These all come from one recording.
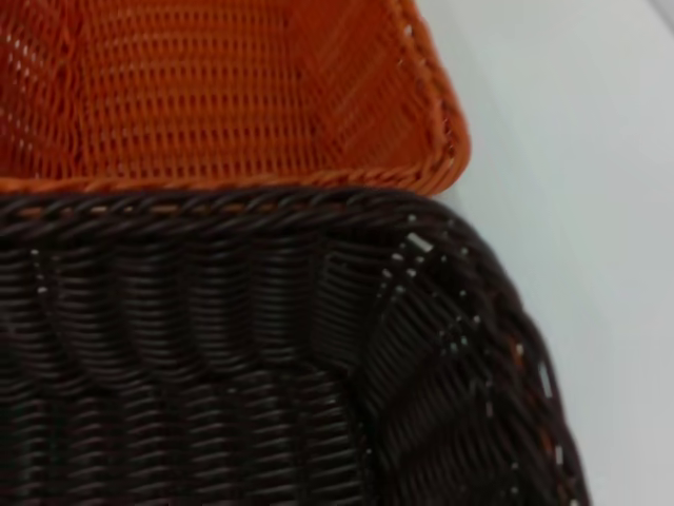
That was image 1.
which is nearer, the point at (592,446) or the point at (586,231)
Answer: the point at (592,446)
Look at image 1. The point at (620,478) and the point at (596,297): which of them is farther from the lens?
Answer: the point at (596,297)
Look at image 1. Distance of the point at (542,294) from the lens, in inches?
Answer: approximately 13.2 in
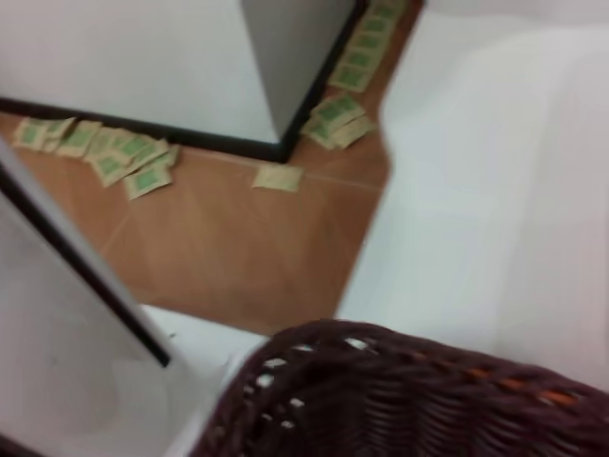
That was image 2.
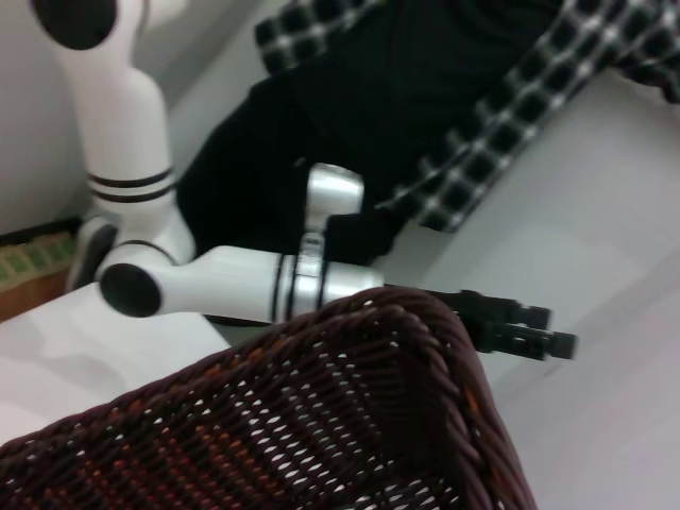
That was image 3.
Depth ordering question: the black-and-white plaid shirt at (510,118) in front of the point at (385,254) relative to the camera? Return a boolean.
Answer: true
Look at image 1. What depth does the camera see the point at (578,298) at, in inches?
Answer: approximately 13.3 in
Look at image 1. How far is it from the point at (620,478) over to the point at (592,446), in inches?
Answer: approximately 0.7 in
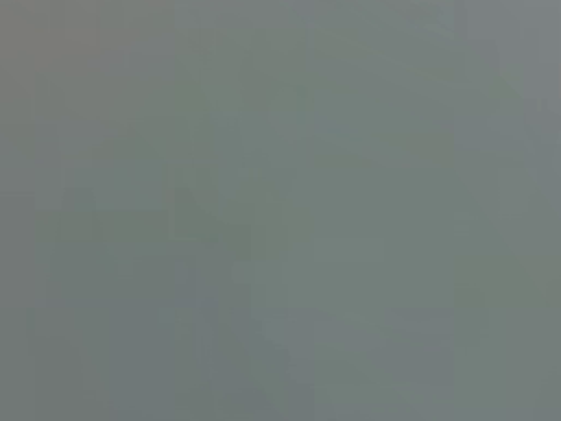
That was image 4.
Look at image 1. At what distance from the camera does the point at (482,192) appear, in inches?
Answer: approximately 14.5 in
